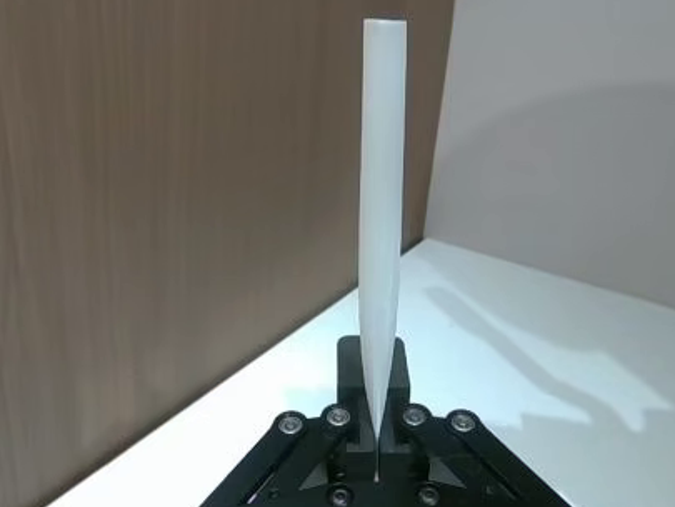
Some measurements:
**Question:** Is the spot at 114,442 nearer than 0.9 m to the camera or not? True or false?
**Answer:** true

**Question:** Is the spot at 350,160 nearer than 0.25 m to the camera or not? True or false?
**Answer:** false

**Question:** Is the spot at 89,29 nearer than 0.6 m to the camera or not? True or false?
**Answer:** true

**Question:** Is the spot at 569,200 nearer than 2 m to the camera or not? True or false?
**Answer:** true

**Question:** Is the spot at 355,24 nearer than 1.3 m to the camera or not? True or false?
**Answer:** true

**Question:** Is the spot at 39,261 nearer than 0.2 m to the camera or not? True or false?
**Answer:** false

